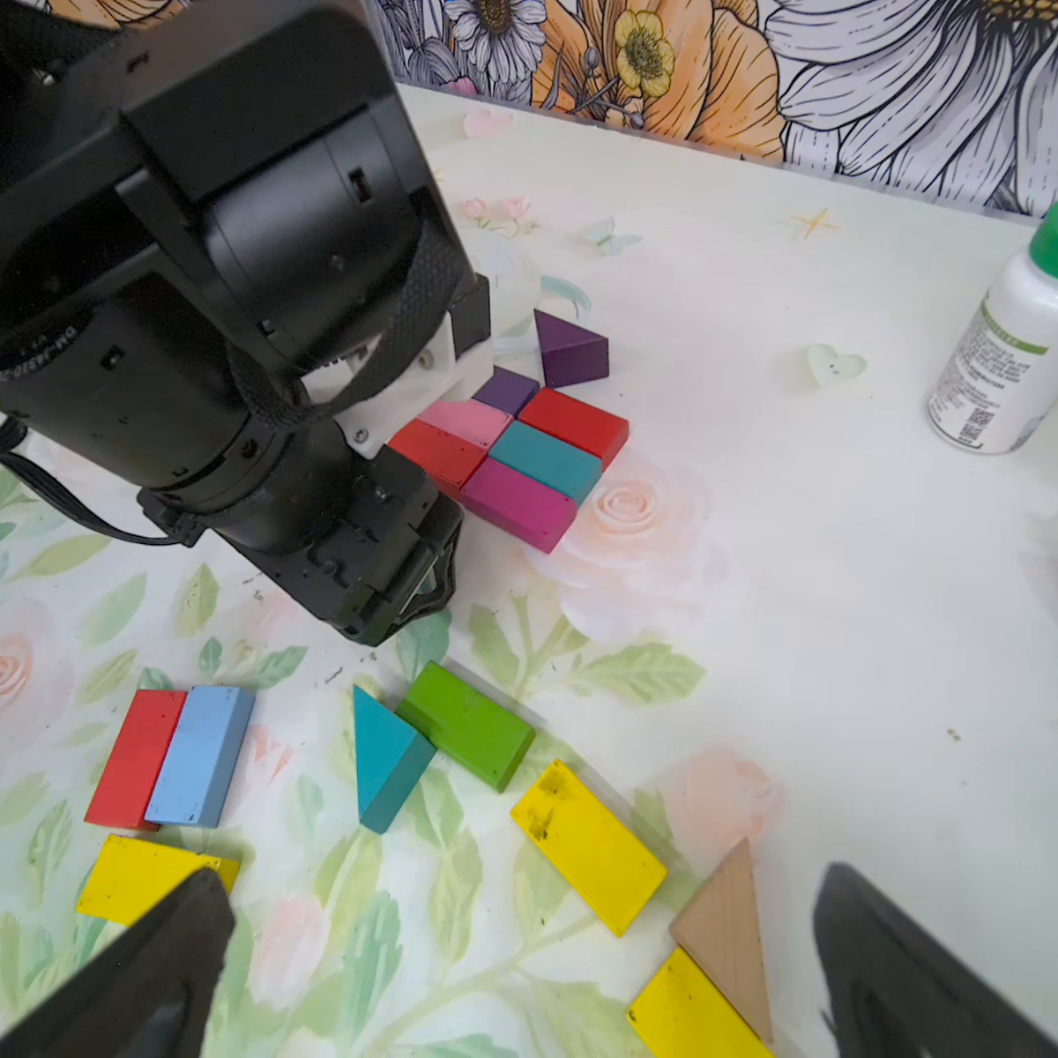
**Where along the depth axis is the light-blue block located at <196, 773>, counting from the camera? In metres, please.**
about 0.272 metres

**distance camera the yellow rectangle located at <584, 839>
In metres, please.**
about 0.236 metres

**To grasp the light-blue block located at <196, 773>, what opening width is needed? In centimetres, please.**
about 3.2 centimetres

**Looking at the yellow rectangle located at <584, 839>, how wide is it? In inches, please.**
about 1.2 inches

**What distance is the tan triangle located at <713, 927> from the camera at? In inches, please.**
about 8.0 inches

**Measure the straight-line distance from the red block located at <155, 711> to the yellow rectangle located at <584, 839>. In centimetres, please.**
about 21.4 centimetres

